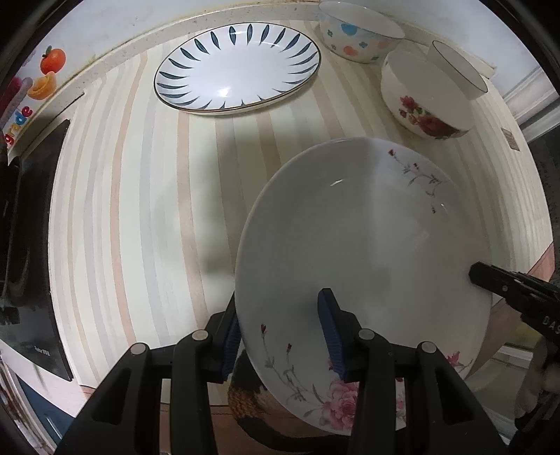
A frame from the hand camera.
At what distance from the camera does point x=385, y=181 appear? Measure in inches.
5.5 in
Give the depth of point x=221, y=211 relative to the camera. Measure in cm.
15.7 cm
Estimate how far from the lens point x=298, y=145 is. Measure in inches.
6.6 in
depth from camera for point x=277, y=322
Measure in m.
0.113 m
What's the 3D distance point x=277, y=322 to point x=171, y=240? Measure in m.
0.104 m
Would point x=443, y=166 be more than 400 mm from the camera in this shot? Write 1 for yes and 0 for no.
0
